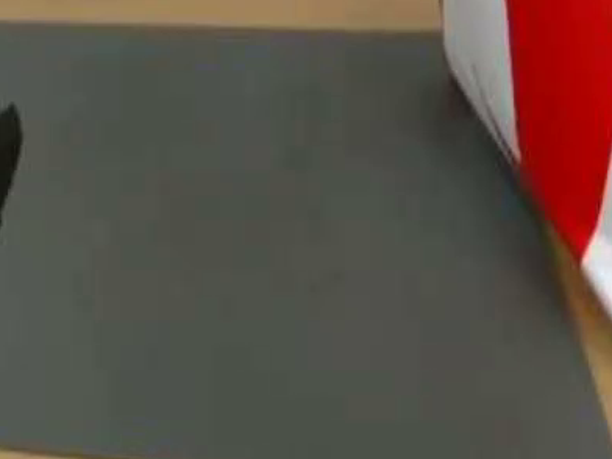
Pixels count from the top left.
> Say how far the surface at x=236, y=342 is from the surface at x=306, y=71. Answer in inches. Digits only.
9.9
> Say how far the surface at x=391, y=375 is from the surface at x=500, y=405. Answer in inches. Digits only.
1.4
> Say how far the surface at x=263, y=25 is from the surface at x=553, y=19. Answer in inches. Digits only.
14.6
